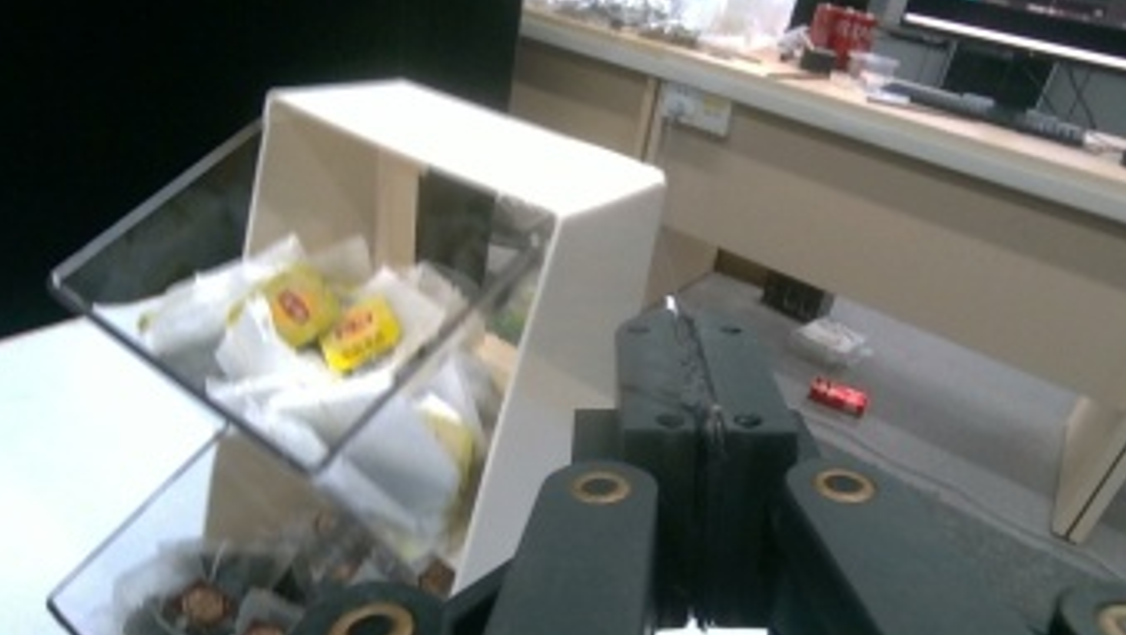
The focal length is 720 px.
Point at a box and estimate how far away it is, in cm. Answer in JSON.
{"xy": [390, 177], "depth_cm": 31.8}
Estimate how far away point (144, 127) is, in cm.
112.8
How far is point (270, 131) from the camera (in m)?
0.266
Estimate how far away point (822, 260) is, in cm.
160.0
